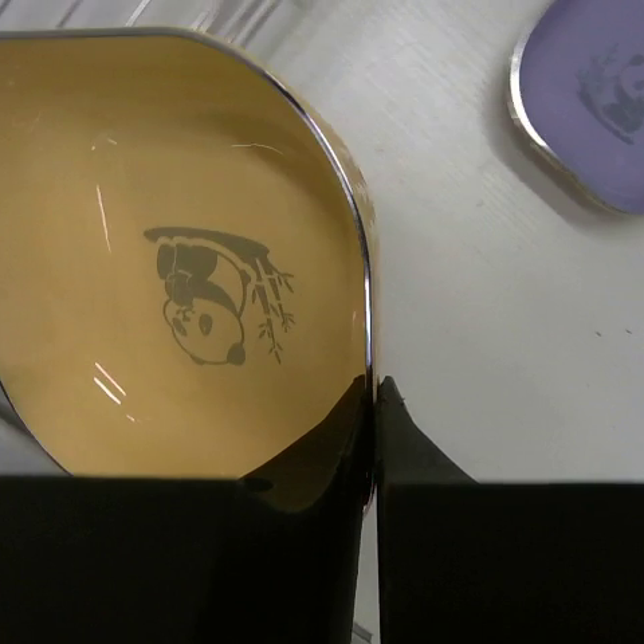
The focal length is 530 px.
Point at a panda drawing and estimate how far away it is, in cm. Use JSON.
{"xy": [215, 274], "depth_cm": 17.6}
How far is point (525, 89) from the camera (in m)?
0.33
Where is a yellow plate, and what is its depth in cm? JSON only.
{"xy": [171, 220], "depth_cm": 17.5}
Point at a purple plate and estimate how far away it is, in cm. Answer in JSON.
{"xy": [641, 94], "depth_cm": 33.8}
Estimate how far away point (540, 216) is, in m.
0.36
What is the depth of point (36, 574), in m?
0.03
